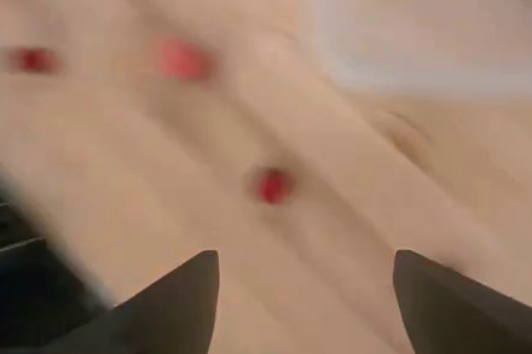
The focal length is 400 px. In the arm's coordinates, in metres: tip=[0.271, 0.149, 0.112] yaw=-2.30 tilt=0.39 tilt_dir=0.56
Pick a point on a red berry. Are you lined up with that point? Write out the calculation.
Red berry: at (276, 181)
Where the gripper would land: (377, 176)
Offset right in the image ≈ -0.059 m
Offset up in the image ≈ -0.007 m
Image right, in the arm's axes = (cos(yaw), sin(yaw)) = (cos(-2.30), sin(-2.30)) = (-0.666, -0.746)
Image up, in the arm's axes = (-sin(yaw), cos(yaw)) = (0.746, -0.666)
Move = offset right × image right + offset up × image up = -0.059 × (-0.666, -0.746) + (-0.007) × (0.746, -0.666) = (0.034, 0.049) m
Goal = tip + move = (0.271, 0.149) + (0.034, 0.049) = (0.305, 0.198) m
Distance to move = √(0.034² + 0.049²) = 0.060 m
Lined up (within 0.02 m)? 0.060 ≥ 0.02, so no
